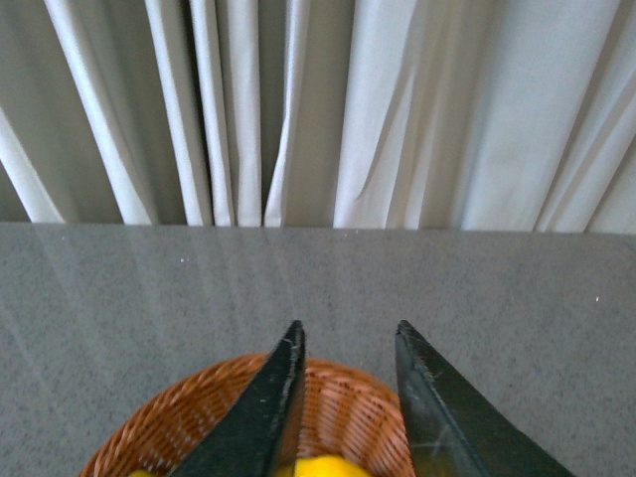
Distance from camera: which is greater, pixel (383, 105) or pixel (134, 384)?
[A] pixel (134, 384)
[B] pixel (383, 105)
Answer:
[B]
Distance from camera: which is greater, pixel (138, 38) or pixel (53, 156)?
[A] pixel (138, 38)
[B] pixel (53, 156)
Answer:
[B]
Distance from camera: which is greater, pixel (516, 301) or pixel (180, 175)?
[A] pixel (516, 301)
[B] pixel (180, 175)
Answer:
[B]
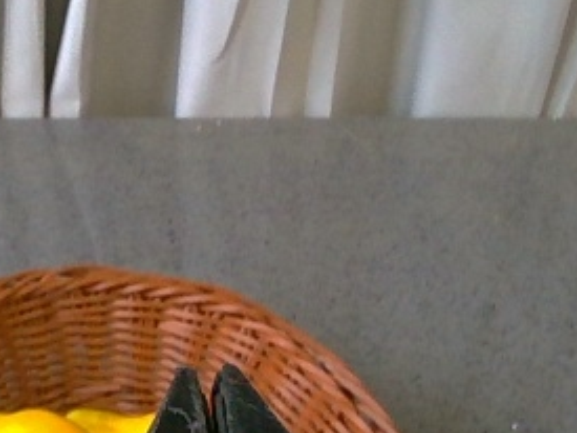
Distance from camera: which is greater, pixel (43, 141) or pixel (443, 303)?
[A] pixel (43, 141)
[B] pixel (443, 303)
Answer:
[A]
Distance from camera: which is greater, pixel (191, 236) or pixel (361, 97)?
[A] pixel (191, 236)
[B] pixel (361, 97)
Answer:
[B]
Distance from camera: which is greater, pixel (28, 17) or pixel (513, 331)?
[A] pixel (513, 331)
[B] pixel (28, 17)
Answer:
[B]
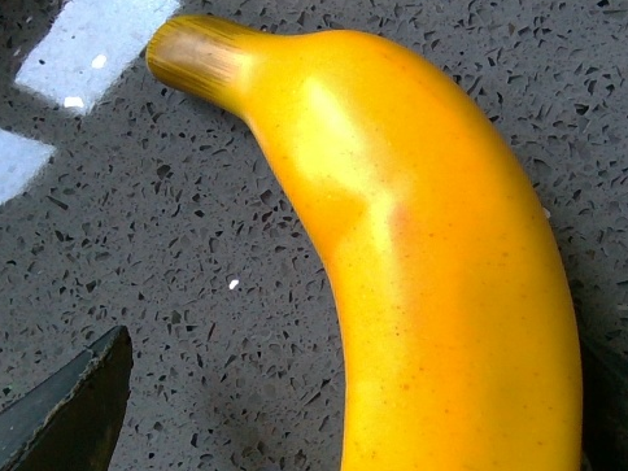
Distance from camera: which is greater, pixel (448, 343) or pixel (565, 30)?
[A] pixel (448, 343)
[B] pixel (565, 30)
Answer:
[B]
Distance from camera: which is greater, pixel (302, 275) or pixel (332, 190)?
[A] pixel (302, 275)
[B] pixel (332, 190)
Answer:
[A]
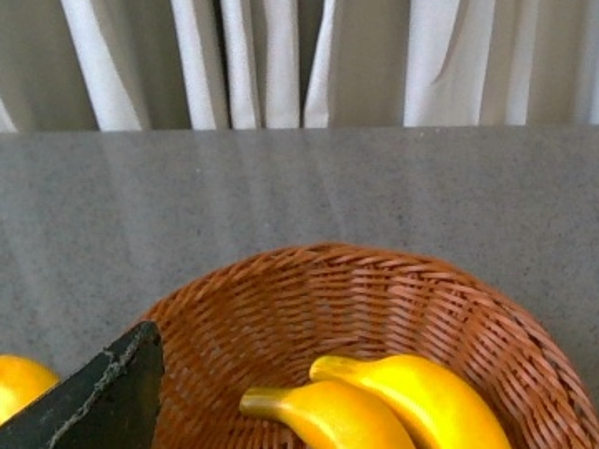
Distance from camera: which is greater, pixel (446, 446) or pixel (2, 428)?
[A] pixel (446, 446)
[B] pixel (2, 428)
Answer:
[A]
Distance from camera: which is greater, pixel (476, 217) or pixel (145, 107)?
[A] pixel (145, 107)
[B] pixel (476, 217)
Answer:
[A]
